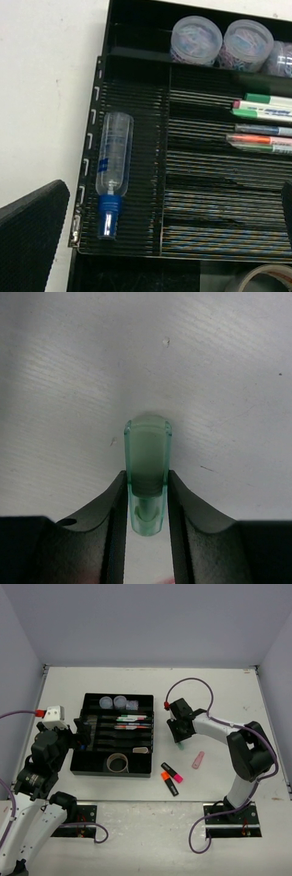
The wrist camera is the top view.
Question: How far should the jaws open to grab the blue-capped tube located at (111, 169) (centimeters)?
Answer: The blue-capped tube located at (111, 169) is approximately 3 cm in width.

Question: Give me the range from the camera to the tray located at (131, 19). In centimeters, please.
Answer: From where the picture was taken, the tray located at (131, 19) is about 46 cm away.

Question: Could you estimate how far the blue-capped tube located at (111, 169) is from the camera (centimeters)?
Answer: The picture puts the blue-capped tube located at (111, 169) at a depth of 36 cm.

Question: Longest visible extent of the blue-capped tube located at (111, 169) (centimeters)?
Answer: The overall length of the blue-capped tube located at (111, 169) works out to 13 cm.

